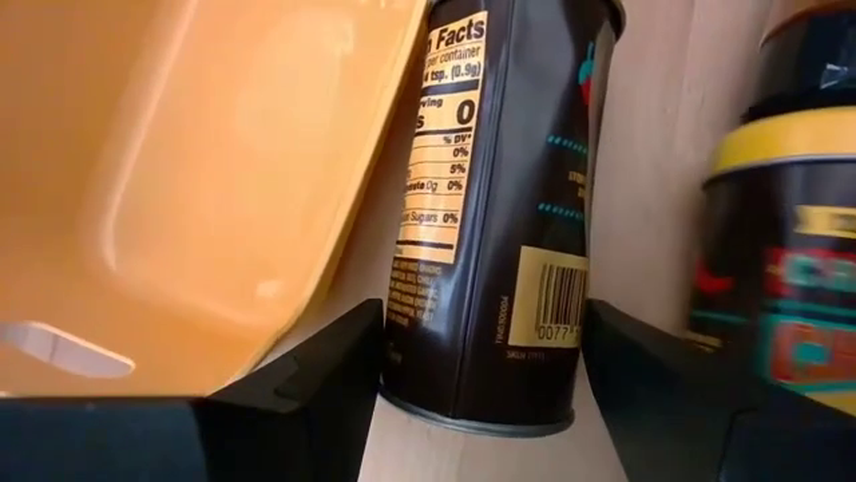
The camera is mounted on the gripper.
Q: teleop check: sideways distance from claw to the yellow-and-black nutrition label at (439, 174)? Give it in centimeters. Use signs: + is right.
A: -0.9
Q: Looking at the image, does the shallow orange plastic tray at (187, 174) sit to the right of the end effector?
A: nope
Q: How far forward, along the gripper's axis, is the shallow orange plastic tray from the tips of the jaws? Give it in centimeters.
A: 4.4
